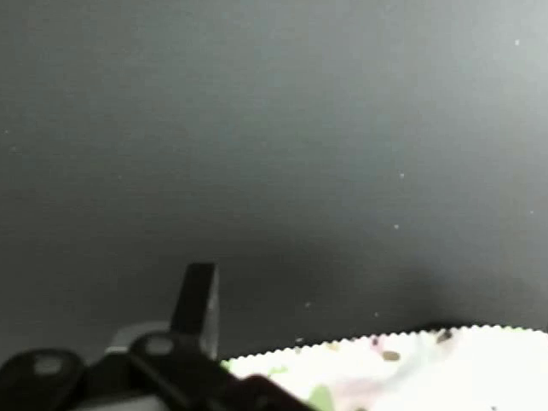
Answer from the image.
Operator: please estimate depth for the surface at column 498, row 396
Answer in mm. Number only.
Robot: 217
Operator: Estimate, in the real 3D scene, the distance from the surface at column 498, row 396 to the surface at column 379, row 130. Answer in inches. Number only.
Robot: 4.0
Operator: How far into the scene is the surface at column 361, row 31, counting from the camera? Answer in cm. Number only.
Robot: 20.9
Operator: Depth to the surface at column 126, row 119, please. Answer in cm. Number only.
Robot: 21.6
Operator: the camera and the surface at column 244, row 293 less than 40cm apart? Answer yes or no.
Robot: yes
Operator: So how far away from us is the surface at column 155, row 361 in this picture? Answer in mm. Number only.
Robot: 110
